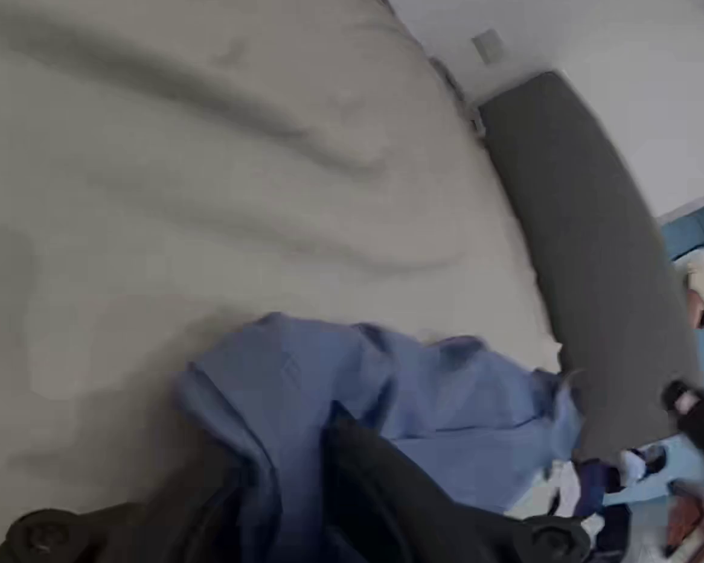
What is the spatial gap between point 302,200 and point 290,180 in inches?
0.46

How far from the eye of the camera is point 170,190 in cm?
10.1

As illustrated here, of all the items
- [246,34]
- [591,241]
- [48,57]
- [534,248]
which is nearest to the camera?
[48,57]

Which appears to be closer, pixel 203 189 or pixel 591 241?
pixel 203 189

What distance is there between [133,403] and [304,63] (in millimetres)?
248

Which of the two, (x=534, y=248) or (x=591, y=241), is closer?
(x=591, y=241)

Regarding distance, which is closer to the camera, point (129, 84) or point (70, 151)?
point (70, 151)

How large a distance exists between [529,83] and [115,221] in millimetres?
1684

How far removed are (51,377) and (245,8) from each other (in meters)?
0.246

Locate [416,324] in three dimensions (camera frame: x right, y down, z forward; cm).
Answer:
(4.2, 2.8, 22.0)

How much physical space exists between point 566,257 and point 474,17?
968mm

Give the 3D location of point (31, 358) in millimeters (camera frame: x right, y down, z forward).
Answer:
(-72, 20, 54)

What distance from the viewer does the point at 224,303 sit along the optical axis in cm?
10.8

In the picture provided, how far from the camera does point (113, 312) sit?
2.96 inches

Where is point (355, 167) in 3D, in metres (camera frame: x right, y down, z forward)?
(0.004, -0.079, 0.230)

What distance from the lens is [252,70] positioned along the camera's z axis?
0.163 m

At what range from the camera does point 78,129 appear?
7.5 centimetres

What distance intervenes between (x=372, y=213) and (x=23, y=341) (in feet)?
0.663

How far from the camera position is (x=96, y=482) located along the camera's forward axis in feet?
0.192

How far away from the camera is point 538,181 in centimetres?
113.8

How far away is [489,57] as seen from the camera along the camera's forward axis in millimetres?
1207

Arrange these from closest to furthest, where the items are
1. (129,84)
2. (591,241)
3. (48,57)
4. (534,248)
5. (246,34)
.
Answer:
(48,57) → (129,84) → (246,34) → (591,241) → (534,248)

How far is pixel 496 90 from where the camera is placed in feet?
4.409
